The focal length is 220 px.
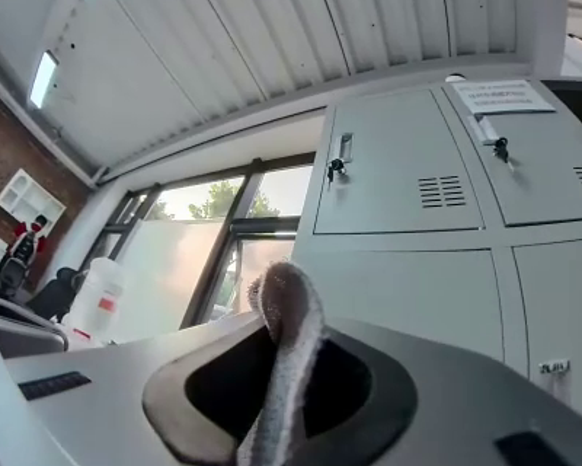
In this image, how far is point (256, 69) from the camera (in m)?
1.46

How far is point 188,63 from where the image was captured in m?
1.47

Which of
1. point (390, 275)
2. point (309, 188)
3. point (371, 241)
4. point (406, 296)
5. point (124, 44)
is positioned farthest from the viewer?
point (124, 44)

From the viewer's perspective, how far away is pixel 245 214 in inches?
66.95

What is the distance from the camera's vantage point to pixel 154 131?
2288 mm

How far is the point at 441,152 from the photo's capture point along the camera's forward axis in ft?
1.11

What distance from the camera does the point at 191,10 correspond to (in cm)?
106.3

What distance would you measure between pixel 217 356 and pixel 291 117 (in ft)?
5.88

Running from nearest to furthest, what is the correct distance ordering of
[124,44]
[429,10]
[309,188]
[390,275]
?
[390,275] < [309,188] < [429,10] < [124,44]

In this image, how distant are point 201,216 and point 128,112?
5.572 ft

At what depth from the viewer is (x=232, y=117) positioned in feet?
5.96

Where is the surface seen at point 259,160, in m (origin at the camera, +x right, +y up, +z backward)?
(-0.292, 0.660, -1.939)

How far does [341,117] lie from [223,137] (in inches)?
67.75

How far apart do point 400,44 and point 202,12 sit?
1486mm

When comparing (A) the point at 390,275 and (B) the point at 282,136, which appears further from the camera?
(B) the point at 282,136

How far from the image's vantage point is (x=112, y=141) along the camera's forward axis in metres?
2.60

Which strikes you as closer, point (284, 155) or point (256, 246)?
point (256, 246)

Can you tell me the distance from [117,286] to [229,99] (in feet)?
5.73

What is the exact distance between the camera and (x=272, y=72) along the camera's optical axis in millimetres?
1465

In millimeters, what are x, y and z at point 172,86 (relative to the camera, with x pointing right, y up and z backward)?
(-1175, 1386, -1696)

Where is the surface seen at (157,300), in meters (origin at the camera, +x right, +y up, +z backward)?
(-1.031, -0.553, -1.573)

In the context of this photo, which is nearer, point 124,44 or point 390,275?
point 390,275

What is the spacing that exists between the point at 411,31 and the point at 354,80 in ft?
1.79
